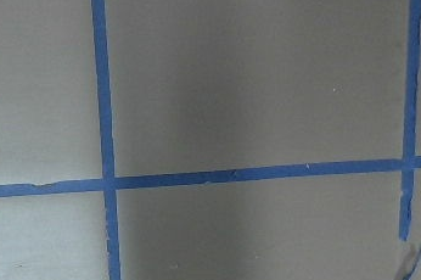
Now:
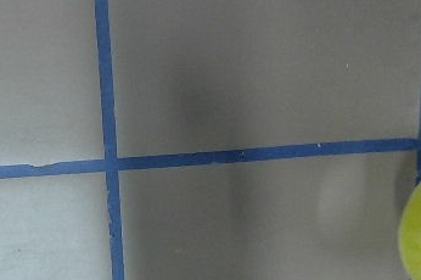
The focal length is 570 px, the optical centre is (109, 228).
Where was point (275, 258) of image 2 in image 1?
[267, 274]
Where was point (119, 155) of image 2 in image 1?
[117, 174]
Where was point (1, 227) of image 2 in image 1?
[3, 243]
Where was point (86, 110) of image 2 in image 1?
[86, 132]
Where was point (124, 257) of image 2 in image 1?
[122, 273]
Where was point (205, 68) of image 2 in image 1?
[198, 93]
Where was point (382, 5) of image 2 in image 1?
[366, 33]
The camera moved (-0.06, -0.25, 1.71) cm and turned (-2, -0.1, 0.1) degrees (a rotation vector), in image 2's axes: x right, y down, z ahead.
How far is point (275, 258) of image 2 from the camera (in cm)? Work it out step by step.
Same point in image 1: (267, 274)
Lens distortion: small
Without the rotation = (267, 274) rotated by (2, 0.1, -0.1) degrees = (268, 254)
Disparity in x = 268 - 275 = -7 px, too small to triangulate
Estimated depth: about 45.6 cm
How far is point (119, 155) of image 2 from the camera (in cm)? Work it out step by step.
Same point in image 1: (117, 174)
Lens distortion: small
Without the rotation = (117, 174) rotated by (2, 0.1, -0.1) degrees = (118, 154)
Disparity in x = 118 - 119 = -1 px, too small to triangulate
Estimated depth: about 43.7 cm
